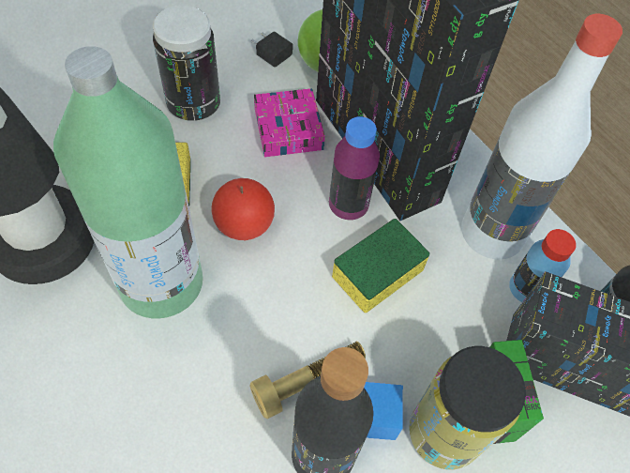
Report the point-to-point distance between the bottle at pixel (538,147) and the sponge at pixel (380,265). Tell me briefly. I'd say 0.200 metres.
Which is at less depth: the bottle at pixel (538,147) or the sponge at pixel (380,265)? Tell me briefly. It's the bottle.
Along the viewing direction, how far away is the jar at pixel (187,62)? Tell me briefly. The depth is 0.726 metres.
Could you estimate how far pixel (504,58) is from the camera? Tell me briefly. Roughly 2.171 metres.
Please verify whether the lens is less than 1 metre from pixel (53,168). Yes
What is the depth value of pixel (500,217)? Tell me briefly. 0.668 metres, roughly.
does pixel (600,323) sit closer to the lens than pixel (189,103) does Yes
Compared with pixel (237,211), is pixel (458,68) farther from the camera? No
